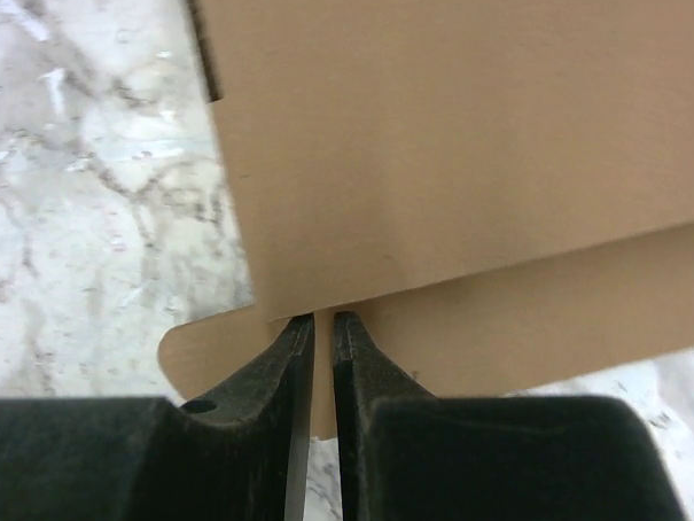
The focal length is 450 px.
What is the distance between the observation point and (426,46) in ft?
0.398

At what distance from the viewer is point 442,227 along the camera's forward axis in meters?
0.122

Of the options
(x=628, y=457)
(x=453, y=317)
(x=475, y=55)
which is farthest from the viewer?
(x=453, y=317)

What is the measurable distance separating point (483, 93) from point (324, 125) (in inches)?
1.71

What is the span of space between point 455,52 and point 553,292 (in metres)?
0.095

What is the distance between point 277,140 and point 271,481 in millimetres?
88

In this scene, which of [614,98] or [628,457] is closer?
[628,457]

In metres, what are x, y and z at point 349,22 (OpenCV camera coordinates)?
(0.001, -0.065, 0.124)

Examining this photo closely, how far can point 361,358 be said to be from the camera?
100 millimetres

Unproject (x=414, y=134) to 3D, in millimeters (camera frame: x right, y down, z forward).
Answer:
(18, -34, 121)

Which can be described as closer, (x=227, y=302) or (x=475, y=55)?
(x=475, y=55)

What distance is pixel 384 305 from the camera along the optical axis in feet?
0.554

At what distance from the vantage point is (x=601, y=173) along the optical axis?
12.2 centimetres

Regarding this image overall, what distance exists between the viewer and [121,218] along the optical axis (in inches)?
7.08

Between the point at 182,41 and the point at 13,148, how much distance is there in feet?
0.261

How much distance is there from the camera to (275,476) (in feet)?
0.215

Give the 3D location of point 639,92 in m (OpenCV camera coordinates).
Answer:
(0.080, -0.046, 0.122)

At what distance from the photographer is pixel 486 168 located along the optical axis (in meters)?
0.121

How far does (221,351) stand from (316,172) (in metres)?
0.091

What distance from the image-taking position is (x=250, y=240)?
0.410ft

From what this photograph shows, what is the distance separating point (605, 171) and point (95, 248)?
0.182 m

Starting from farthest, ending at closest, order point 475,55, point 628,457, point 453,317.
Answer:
point 453,317 > point 475,55 > point 628,457

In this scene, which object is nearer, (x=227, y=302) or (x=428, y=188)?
(x=428, y=188)
